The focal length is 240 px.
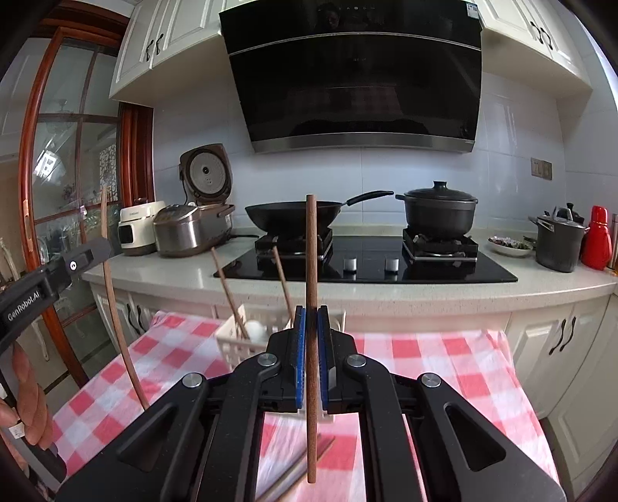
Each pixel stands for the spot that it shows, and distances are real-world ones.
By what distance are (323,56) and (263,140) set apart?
0.413 meters

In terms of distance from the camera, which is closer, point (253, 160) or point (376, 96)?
point (376, 96)

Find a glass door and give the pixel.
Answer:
(58,185)

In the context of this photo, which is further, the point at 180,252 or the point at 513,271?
the point at 180,252

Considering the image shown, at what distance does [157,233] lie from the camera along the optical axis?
2.514 feet

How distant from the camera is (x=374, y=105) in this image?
27.71 inches

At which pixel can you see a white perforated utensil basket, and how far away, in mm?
(235, 349), 258 mm

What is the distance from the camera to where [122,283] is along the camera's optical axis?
61.1 cm

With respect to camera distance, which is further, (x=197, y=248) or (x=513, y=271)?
(x=197, y=248)

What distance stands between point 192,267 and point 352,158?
74.6 centimetres

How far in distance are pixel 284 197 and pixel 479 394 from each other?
0.994 meters

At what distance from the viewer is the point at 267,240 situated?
0.714 m

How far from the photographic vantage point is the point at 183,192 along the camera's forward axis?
3.743 feet

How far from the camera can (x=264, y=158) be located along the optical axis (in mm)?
1001

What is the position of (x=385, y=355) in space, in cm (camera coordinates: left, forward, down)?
(-14.4, 41.2, 19.1)

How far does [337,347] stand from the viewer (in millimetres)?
90

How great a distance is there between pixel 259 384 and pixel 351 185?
3.205ft

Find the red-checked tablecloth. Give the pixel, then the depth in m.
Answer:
(443,359), 0.370 m

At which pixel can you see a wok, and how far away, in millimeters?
(293, 214), 638 millimeters

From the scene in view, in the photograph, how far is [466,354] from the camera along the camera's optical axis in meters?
0.366

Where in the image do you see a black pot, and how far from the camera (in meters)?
(438, 210), 0.569 meters

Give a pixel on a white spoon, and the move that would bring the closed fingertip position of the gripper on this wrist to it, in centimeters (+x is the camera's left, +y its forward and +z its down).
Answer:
(255, 330), offset (7.8, 19.0, 6.9)

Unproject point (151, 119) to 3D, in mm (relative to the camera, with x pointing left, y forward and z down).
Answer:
(960, 1029, -818)
